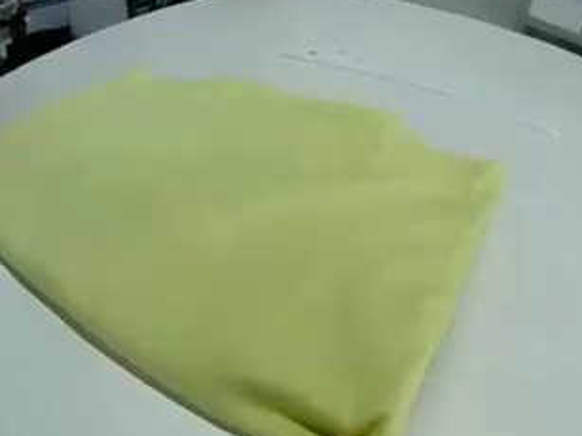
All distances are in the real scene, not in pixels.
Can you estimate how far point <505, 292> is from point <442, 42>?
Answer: 0.488 meters
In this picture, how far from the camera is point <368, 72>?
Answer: 0.383 meters
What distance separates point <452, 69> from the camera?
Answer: 0.422 meters
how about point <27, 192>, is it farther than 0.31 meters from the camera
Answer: no
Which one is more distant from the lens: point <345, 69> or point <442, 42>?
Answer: point <442, 42>
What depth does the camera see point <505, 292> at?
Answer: 0.164 meters
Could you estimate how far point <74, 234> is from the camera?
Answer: 0.182 meters
